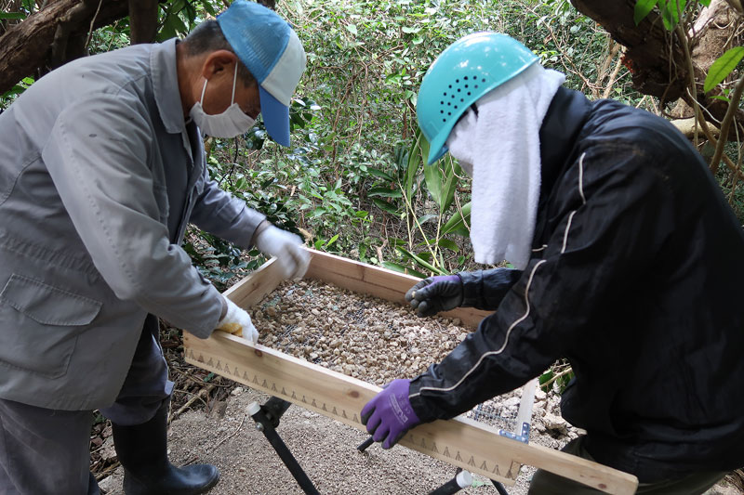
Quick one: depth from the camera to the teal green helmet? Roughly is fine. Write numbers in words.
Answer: Ninety-six centimetres.
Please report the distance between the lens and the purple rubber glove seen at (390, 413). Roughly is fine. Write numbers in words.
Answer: One hundred three centimetres.
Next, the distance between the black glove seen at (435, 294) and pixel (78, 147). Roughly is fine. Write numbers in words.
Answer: Seventy-eight centimetres.
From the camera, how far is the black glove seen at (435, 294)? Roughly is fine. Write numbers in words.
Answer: One hundred thirty-two centimetres.
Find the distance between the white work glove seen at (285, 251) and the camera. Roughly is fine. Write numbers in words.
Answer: One hundred forty-eight centimetres.
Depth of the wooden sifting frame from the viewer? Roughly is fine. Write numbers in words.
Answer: One hundred ten centimetres.
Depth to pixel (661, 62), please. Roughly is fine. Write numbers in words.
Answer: One hundred sixty-nine centimetres.
